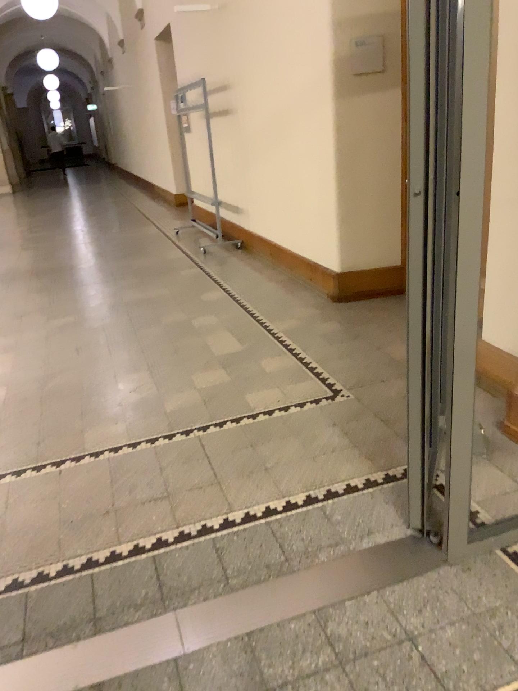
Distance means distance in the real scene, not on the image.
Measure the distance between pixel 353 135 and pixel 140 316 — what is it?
2.01 metres

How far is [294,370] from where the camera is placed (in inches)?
126

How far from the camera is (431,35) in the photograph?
5.56 ft

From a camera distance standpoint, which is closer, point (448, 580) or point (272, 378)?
point (448, 580)

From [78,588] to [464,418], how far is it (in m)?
1.27

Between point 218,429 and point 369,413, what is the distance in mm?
704

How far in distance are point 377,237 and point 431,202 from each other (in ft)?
8.71

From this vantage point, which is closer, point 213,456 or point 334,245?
point 213,456

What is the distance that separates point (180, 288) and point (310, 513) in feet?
10.4

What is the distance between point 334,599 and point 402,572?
23cm

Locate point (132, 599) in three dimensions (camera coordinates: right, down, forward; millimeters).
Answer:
(-377, 784, 1722)

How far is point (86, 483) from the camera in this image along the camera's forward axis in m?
2.34

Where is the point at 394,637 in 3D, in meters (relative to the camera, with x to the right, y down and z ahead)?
(0.36, 0.79, 1.52)

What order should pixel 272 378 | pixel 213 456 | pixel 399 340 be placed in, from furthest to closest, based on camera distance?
pixel 399 340 → pixel 272 378 → pixel 213 456

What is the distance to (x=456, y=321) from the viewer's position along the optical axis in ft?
4.91

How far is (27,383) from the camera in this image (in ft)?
11.0

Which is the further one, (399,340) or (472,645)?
(399,340)

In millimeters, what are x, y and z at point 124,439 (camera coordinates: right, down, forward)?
(-615, 469, 2641)

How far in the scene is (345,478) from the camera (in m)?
2.21

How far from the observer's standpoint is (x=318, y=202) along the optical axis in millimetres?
4348

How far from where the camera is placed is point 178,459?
2.45 m

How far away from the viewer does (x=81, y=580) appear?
181cm

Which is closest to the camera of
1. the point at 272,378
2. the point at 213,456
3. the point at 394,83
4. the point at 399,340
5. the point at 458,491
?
the point at 458,491
